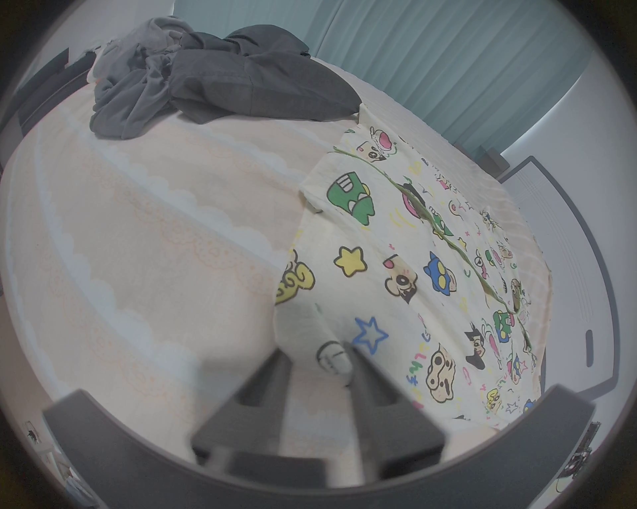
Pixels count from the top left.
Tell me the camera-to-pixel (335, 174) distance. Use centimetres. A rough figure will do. 15 cm
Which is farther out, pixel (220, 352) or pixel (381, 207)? pixel (381, 207)
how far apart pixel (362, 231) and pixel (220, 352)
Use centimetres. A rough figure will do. 12 cm
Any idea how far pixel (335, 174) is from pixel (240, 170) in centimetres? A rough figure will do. 8 cm
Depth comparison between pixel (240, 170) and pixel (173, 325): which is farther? pixel (240, 170)
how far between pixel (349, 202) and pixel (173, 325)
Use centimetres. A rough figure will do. 15 cm
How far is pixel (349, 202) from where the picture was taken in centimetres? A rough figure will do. 14 cm
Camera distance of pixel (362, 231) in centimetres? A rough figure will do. 13 cm
